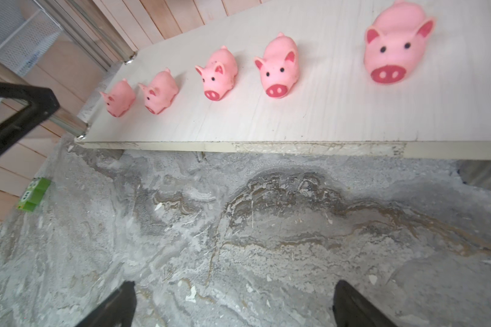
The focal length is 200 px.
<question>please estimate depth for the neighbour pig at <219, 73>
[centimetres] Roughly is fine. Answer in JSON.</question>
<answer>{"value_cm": 19}</answer>
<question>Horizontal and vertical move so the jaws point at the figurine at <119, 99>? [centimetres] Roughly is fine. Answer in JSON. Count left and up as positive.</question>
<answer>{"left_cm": 17, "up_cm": 5}</answer>
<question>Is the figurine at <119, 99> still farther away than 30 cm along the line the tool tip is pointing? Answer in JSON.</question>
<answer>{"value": false}</answer>
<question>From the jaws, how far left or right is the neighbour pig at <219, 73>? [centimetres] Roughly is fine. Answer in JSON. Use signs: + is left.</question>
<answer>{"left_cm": 2}</answer>
